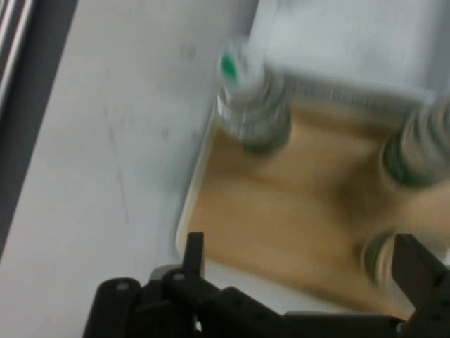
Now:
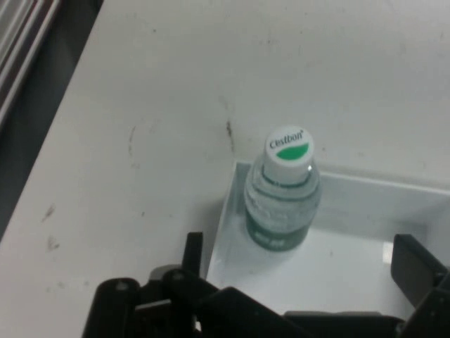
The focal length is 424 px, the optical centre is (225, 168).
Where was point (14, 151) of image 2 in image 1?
out of view
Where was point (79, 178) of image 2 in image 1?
out of view
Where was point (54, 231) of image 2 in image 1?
out of view
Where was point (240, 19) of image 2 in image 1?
out of view
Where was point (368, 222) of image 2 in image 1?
out of view
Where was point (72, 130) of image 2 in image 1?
out of view
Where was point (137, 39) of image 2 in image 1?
out of view
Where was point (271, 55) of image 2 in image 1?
out of view
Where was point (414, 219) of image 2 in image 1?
out of view
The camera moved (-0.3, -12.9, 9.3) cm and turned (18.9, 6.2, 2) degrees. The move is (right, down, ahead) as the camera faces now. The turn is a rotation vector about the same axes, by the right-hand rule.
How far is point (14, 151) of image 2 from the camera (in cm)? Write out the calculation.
Match in image 1: out of view, so can't triangulate
Estimated depth ≈ 58.1 cm
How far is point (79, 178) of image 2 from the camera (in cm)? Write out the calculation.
Match in image 1: out of view, so can't triangulate
Estimated depth ≈ 48.4 cm
